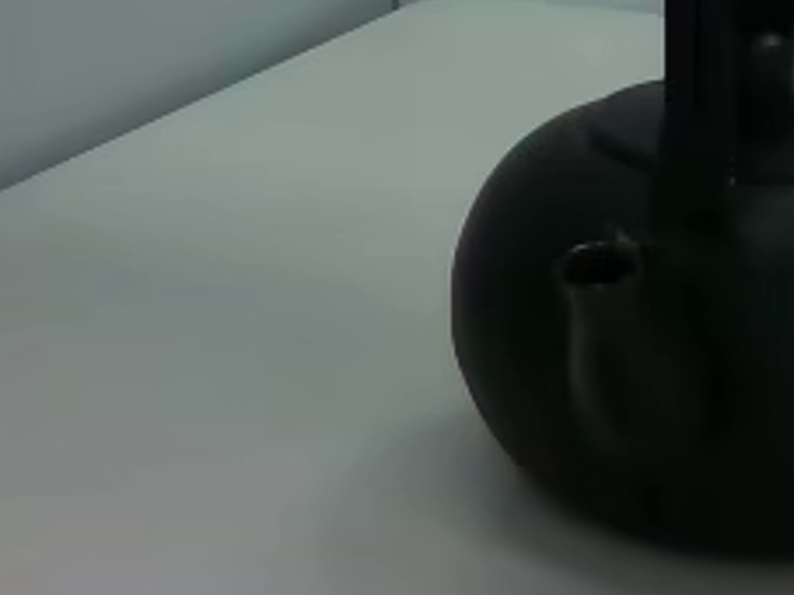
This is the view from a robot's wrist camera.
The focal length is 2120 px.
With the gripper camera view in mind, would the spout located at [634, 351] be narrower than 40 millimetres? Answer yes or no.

Yes

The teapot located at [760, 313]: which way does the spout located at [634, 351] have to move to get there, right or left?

Right

